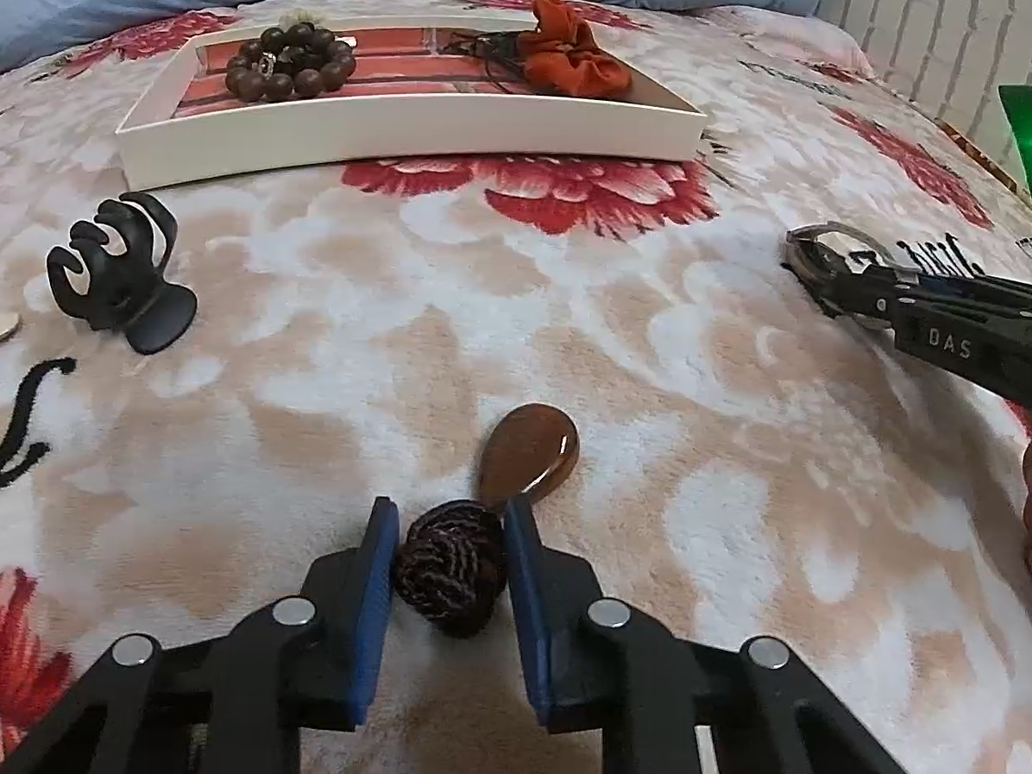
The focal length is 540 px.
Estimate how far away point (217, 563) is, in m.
0.115
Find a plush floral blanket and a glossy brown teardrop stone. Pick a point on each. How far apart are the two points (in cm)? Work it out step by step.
Plush floral blanket: at (449, 282), depth ≈ 19.4 cm
Glossy brown teardrop stone: at (531, 457), depth ≈ 13.9 cm
Offset in the image plane ≈ 6.0 cm
Depth offset = 19.4 - 13.9 = 5.5 cm
Distance = √(offset in the image plane² + depth offset²) = √(6.0² + 5.5²) = 8.1 cm
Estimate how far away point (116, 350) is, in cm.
16.1
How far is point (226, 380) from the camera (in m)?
0.157
